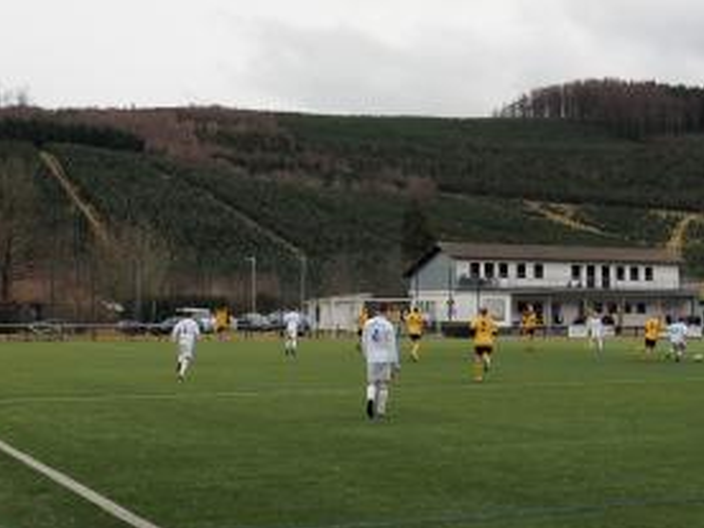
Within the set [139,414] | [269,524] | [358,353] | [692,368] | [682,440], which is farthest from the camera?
[358,353]

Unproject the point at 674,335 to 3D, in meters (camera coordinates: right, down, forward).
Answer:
(10.10, 2.23, 41.80)

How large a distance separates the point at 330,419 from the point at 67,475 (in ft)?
22.7

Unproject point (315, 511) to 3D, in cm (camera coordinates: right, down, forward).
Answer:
(-32, 214, 1185)

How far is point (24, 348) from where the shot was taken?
57401mm

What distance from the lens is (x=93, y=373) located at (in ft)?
115

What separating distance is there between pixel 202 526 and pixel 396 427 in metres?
8.62

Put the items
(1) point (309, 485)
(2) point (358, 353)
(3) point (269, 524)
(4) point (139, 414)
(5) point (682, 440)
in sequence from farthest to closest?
(2) point (358, 353) → (4) point (139, 414) → (5) point (682, 440) → (1) point (309, 485) → (3) point (269, 524)

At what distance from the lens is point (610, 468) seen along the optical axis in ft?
48.5

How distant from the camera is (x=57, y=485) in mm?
13665

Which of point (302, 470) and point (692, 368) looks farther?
point (692, 368)

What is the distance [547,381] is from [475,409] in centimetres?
823

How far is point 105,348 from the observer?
188 ft

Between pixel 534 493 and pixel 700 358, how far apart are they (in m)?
32.2

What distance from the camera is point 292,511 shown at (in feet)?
38.9

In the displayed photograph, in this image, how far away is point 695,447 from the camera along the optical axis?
16.8 meters

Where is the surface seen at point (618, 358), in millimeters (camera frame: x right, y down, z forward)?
(8884, 3130, 44620)

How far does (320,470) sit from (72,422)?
724cm

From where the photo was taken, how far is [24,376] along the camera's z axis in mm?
33774

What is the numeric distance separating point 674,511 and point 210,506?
4084 mm

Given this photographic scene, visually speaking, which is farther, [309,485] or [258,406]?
[258,406]

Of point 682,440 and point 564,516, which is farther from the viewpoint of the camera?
point 682,440

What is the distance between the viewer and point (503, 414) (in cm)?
2179
